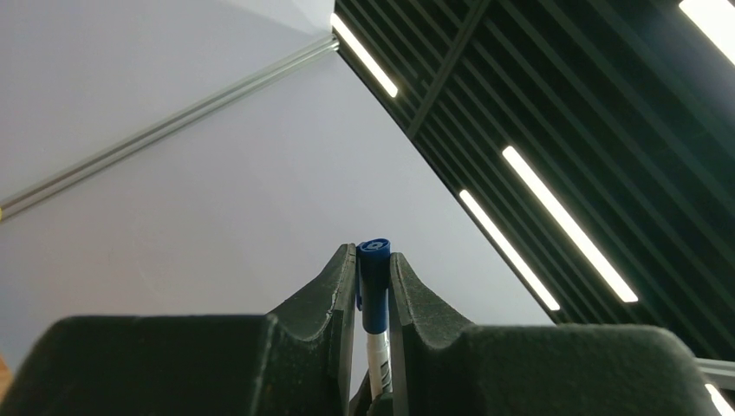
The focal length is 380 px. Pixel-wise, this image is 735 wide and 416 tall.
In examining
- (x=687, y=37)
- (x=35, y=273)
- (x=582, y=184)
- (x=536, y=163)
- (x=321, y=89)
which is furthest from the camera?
(x=536, y=163)

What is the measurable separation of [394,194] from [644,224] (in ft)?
6.136

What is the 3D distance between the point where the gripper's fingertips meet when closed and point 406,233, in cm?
76.5

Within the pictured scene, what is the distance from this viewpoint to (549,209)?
2.527 metres

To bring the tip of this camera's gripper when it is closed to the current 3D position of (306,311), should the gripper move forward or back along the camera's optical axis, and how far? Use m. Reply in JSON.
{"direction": "back", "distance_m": 0.065}

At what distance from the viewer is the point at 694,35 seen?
4.942ft

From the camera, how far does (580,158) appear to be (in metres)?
2.169

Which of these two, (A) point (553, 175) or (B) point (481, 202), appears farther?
(B) point (481, 202)

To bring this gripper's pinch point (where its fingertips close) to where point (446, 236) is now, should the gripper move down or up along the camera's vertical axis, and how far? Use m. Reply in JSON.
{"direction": "down", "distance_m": 0.041}

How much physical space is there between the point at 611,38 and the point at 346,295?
6.975 feet

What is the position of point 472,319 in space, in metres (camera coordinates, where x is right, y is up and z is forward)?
(0.233, -0.254, 0.882)

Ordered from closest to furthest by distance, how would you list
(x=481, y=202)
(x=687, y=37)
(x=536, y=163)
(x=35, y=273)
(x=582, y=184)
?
(x=35, y=273), (x=687, y=37), (x=582, y=184), (x=536, y=163), (x=481, y=202)

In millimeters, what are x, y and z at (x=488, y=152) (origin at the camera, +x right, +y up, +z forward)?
(830, 428, 2711)

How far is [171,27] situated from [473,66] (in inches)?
82.52

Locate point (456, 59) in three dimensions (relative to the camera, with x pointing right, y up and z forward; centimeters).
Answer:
(54.1, 100.4, 245.1)

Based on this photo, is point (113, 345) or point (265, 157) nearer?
point (113, 345)

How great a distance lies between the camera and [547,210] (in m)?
2.576

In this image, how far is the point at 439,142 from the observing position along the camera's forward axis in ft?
9.959

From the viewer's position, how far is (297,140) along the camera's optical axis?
3.056 ft

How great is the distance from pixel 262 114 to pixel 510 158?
6.663 feet

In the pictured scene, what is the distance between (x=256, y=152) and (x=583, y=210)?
2.157 metres

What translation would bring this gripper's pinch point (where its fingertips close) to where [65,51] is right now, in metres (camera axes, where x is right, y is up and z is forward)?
(-0.492, 0.275, 0.441)

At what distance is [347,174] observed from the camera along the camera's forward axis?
92.8 centimetres

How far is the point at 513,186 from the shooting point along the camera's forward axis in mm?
2704

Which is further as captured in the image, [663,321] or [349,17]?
[349,17]

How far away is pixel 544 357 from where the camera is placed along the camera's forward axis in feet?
0.105

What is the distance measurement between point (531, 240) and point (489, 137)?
2.813 feet
